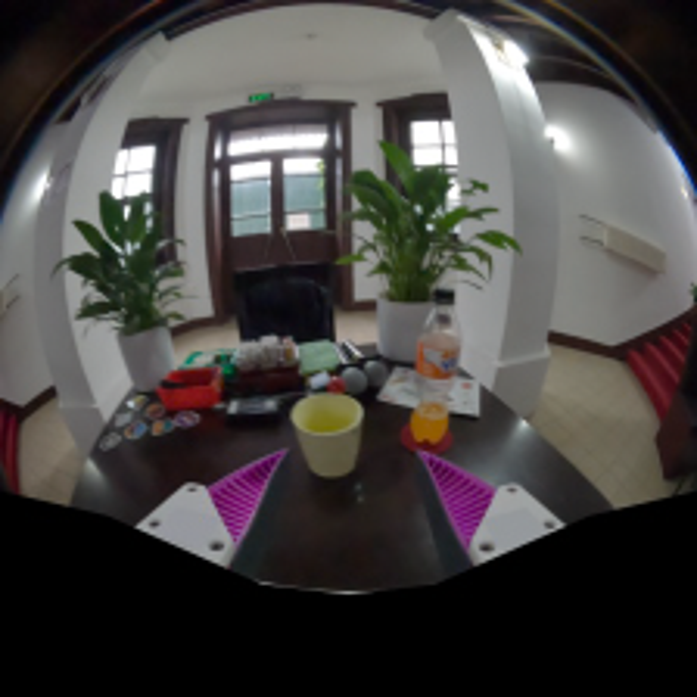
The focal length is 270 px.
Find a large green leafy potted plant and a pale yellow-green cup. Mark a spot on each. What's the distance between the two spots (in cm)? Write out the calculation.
Large green leafy potted plant: at (415, 244), depth ≈ 63.1 cm
Pale yellow-green cup: at (325, 440), depth ≈ 31.8 cm
Offset in the image plane ≈ 41.7 cm
Depth offset = 63.1 − 31.8 = 31.3 cm
Total distance = √(offset in the image plane² + depth offset²) = √(41.7² + 31.3²) = 52.1 cm
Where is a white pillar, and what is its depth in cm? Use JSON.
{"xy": [502, 365], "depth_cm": 118.1}
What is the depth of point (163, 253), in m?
2.776
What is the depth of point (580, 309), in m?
2.203
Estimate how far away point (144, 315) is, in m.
0.546
